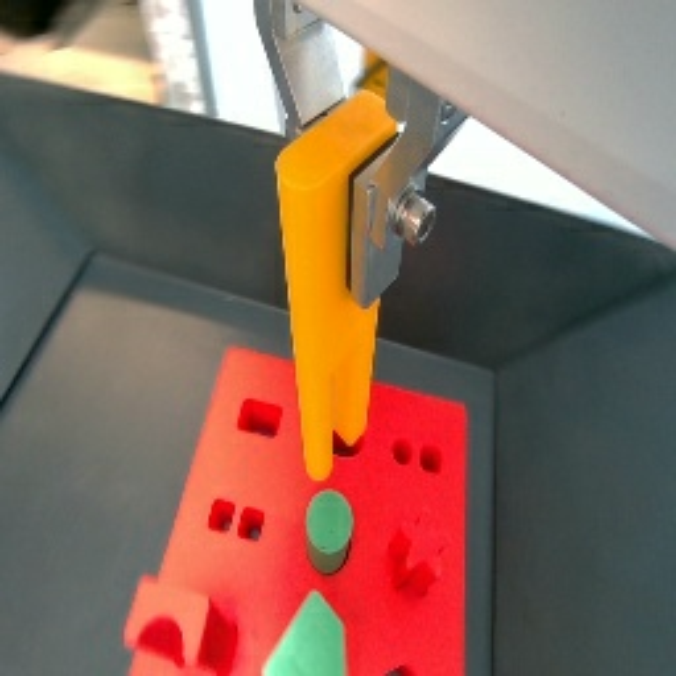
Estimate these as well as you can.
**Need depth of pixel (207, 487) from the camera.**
Estimated at 339 mm.

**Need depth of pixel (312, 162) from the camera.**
Estimated at 121 mm.

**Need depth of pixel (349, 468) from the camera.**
Estimated at 352 mm.

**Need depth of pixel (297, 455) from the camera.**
Estimated at 355 mm.

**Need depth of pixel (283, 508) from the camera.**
Estimated at 335 mm.

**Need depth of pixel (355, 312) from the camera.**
Estimated at 168 mm.

